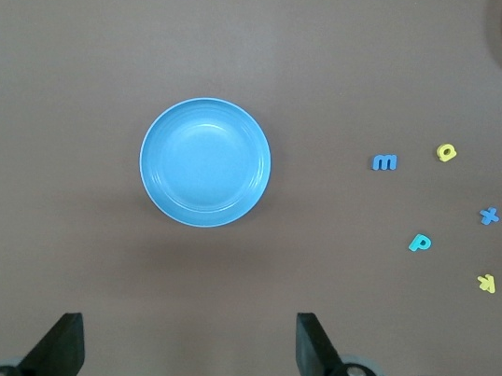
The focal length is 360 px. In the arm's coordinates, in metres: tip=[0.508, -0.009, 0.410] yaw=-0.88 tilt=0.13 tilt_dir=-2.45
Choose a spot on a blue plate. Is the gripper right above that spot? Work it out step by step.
Blue plate: pixel (205, 157)
Spot straight below the gripper: (206, 166)
Error right in the picture ≈ -0.001 m
Error up in the picture ≈ 0.014 m
Picture right, in the arm's axes = (cos(yaw), sin(yaw)) = (cos(-0.88), sin(-0.88)) = (0.637, -0.771)
Picture up, in the arm's axes = (-sin(yaw), cos(yaw)) = (0.771, 0.637)
Move = error right * picture right + error up * picture up = -0.001 * (0.637, -0.771) + 0.014 * (0.771, 0.637) = (0.010, 0.010) m
Target = tip + move = (0.508, -0.009) + (0.010, 0.010) = (0.518, 0.001) m
Distance to move = sqrt(0.010^2 + 0.010^2) = 0.014 m
Lined up (within 0.02 m)? 0.014 < 0.02, so yes
